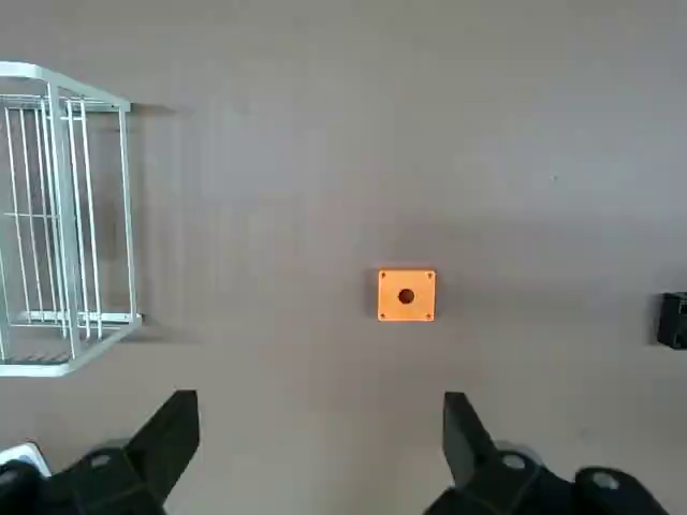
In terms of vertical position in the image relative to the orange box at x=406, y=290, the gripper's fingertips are further down.
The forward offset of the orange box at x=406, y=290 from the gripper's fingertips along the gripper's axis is 0.43 metres.
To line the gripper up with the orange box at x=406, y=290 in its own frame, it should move 0.09 metres to the right and 0.04 metres down.
